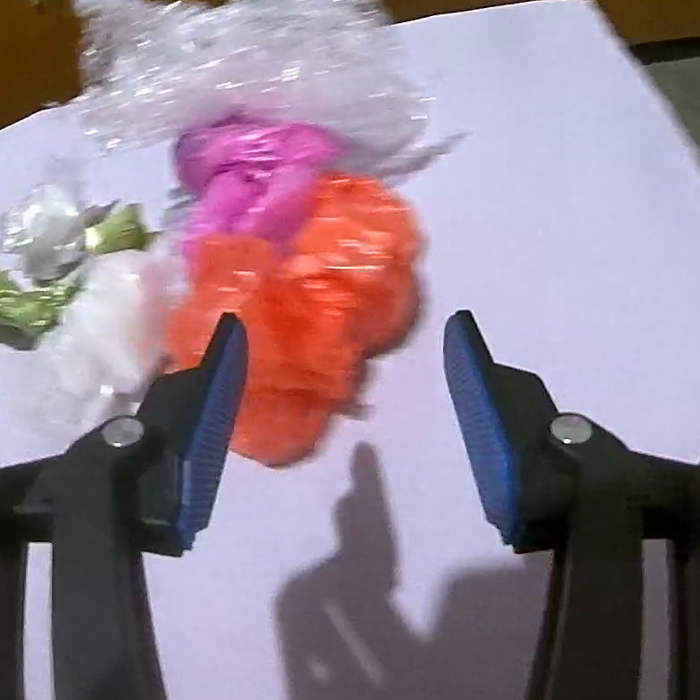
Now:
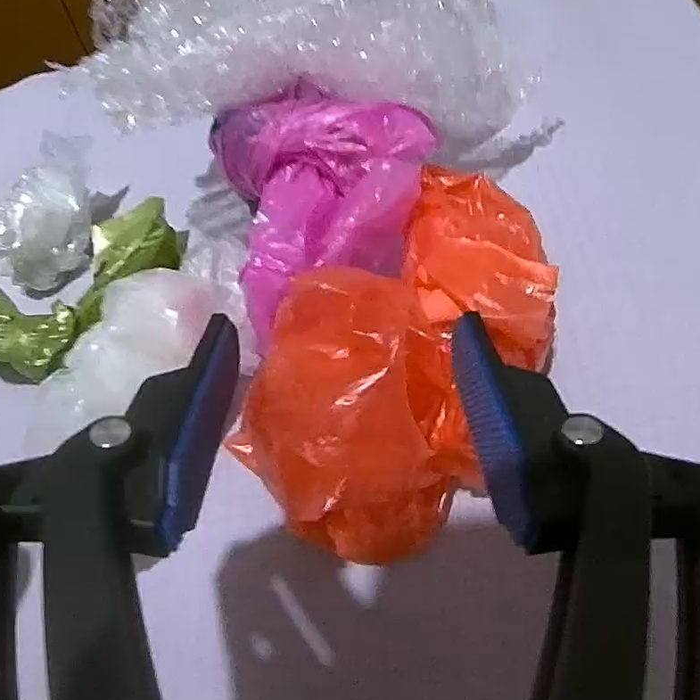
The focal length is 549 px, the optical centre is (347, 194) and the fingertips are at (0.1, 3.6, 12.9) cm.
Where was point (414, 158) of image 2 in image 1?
[309, 164]
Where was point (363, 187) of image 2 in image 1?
[271, 186]
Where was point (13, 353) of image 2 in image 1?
[22, 318]
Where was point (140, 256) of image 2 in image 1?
[116, 243]
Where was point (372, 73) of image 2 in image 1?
[285, 102]
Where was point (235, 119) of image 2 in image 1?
[185, 141]
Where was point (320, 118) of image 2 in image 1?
[246, 137]
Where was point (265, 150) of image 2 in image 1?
[204, 162]
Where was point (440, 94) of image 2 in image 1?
[344, 115]
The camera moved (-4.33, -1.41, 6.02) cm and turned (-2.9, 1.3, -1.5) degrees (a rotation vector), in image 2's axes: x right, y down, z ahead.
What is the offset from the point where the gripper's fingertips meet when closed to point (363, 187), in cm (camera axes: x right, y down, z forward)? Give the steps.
In image 1: (271, 186)
Lens distortion: small
With the camera's turn undone = (271, 186) rotated by (2.9, -1.3, 1.5) degrees = (259, 156)
Disparity in x = 259 - 363 = -104 px
Pixels from centre = 259 - 347 = -88 px
Depth = (focal length × move right - pixels from centre × move ahead) / disparity = (549 × (-4.33) - (-88) × 6.02) / (-104) = (-2377.17 - (-529.76)) / (-104) = -1847.41 / (-104) = 17.8 cm
Right of the camera = (x - centre x) × depth / focal length = (363 - 347) × 17.8 / 549 = 0.5 cm
Down from the camera = (y - centre y) × depth / focal length = (187 - 194) × 17.8 / 549 = -0.2 cm
From the fingertips = (right, down, depth) - fingertips = (0.5, -0.2, 17.8) - (0.1, 3.6, 12.9) = (0.4, -3.8, 4.9) cm
Between the fingers? no
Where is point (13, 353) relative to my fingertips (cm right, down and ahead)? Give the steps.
In image 1: (22, 318)
Lens distortion: large, but it has little effect on this depth
With the camera's turn undone = (22, 318) rotated by (2.9, -1.3, 1.5) degrees = (5, 282)
Disparity in y = 282 - 353 = -71 px
Pixels from centre = 282 - 194 = 88 px
Depth = (focal length × move down - pixels from centre × move ahead) / disparity = (549 × (-1.41) - 88 × 6.02) / (-71) = (-774.09 - 529.76) / (-71) = -1303.85 / (-71) = 18.4 cm
Right of the camera ≈ -13.4 cm
Down from the camera ≈ 6.4 cm
From the fingertips = (right, down, depth) - fingertips = (-13.4, 6.4, 18.4) - (0.1, 3.6, 12.9) = (-13.5, 2.8, 5.5) cm
Between the fingers? no
